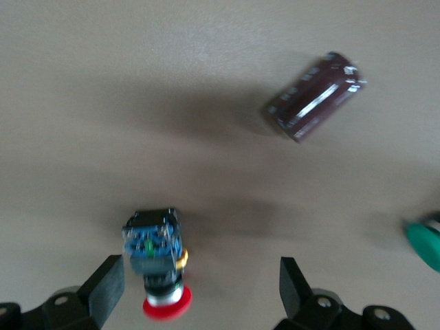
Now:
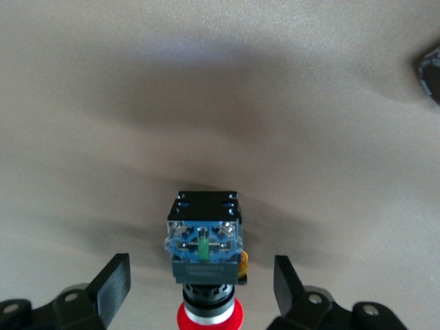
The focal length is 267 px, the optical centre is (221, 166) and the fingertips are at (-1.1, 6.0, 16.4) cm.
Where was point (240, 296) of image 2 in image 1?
[187, 281]
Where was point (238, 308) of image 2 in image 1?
[187, 293]
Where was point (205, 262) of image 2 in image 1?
[152, 258]
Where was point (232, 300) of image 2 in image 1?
[179, 285]
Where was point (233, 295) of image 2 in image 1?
[180, 281]
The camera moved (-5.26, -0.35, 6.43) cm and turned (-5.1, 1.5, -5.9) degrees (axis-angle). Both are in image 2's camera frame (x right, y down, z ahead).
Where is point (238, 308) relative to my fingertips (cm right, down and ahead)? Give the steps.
Match in image 1: (187, 293)
Lens distortion: small
Corrected for the turn = (187, 293) rotated by (5.1, -1.5, 5.9) degrees = (170, 261)
Parallax in x = 170 − 238 = -68 px
Pixels from centre = 170 − 221 = -51 px
Depth = (focal length × move right − pixels from centre × move ahead) ÷ parallax = (267 × (-5.26) − (-51) × 6.43) ÷ (-68) = (-1404.42 − (-327.93)) ÷ (-68) = -1076.49 ÷ (-68) = 15.8 cm
Right of the camera = (x − centre x) × depth ÷ focal length = (238 − 221) × 15.8 ÷ 267 = 1.0 cm
Down from the camera = (y − centre y) × depth ÷ focal length = (308 − 166) × 15.8 ÷ 267 = 8.4 cm
From the fingertips = (right, down, depth) − fingertips = (1.0, 8.4, 15.8) − (-1.1, 6.0, 16.4) = (2.1, 2.4, -0.6) cm
Between the fingers? no
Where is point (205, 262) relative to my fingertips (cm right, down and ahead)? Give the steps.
Match in image 1: (152, 258)
Lens distortion: small
Corrected for the turn = (152, 258) rotated by (5.1, -1.5, 5.9) degrees = (139, 225)
Parallax in x = 139 − 205 = -66 px
Pixels from centre = 139 − 221 = -82 px
Depth = (focal length × move right − pixels from centre × move ahead) ÷ parallax = (267 × (-5.26) − (-82) × 6.43) ÷ (-66) = (-1404.42 − (-527.26)) ÷ (-66) = -877.16 ÷ (-66) = 13.3 cm
Right of the camera = (x − centre x) × depth ÷ focal length = (205 − 221) × 13.3 ÷ 267 = -0.8 cm
Down from the camera = (y − centre y) × depth ÷ focal length = (262 − 166) × 13.3 ÷ 267 = 4.8 cm
From the fingertips = (right, down, depth) − fingertips = (-0.8, 4.8, 13.3) − (-1.1, 6.0, 16.4) = (0.3, -1.2, -3.1) cm
Between the fingers? maybe
